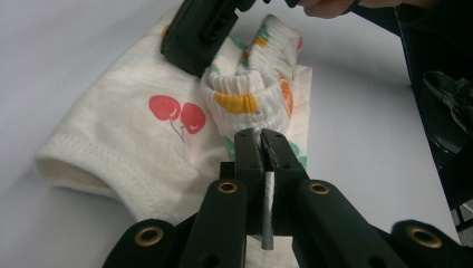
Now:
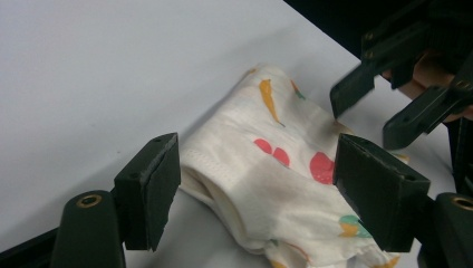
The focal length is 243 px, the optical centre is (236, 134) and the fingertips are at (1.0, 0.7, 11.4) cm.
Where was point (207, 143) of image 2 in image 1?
[78, 121]
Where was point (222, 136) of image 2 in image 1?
[99, 108]
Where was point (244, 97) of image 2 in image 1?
[138, 52]
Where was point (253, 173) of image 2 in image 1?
[144, 145]
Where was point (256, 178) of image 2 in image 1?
[147, 150]
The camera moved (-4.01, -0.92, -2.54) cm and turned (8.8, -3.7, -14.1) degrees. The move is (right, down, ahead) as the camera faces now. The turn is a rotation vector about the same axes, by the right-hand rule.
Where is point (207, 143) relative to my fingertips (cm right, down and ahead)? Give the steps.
In image 1: (78, 121)
Lens distortion: small
Without the rotation = (78, 121) rotated by (-8.8, 3.7, 14.1) degrees = (103, 123)
Shift in x = 103 - 207 = -104 px
Pixels from centre = 103 - 236 = -133 px
Depth = (focal length * move right - pixels from centre * move ahead) / shift = (243 * (-4.01) - (-133) * (-2.54)) / (-104) = (-974.43 - 337.82) / (-104) = -1312.25 / (-104) = 12.6 cm
Right of the camera = (x - centre x) * depth / focal length = (207 - 236) * 12.6 / 243 = -1.5 cm
Down from the camera = (y - centre y) * depth / focal length = (143 - 134) * 12.6 / 243 = 0.5 cm
Offset = (right, down, depth) - fingertips = (-1.5, 0.5, 12.6) - (1.0, 0.7, 11.4) = (-2.5, -0.2, 1.2) cm
If I closed now, would that point be between the fingertips? maybe
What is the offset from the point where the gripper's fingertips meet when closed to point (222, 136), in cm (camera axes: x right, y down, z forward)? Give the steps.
In image 1: (99, 108)
Lens distortion: small
Without the rotation = (99, 108) rotated by (-8.8, 3.7, 14.1) degrees = (126, 116)
Shift in x = 126 - 222 = -96 px
Pixels from centre = 126 - 236 = -110 px
Depth = (focal length * move right - pixels from centre * move ahead) / shift = (243 * (-4.01) - (-110) * (-2.54)) / (-96) = (-974.43 - 279.4) / (-96) = -1253.83 / (-96) = 13.1 cm
Right of the camera = (x - centre x) * depth / focal length = (222 - 236) * 13.1 / 243 = -0.8 cm
Down from the camera = (y - centre y) * depth / focal length = (136 - 134) * 13.1 / 243 = 0.1 cm
Offset = (right, down, depth) - fingertips = (-0.8, 0.1, 13.1) - (1.0, 0.7, 11.4) = (-1.8, -0.6, 1.7) cm
If I closed now, would that point be between the fingertips? no
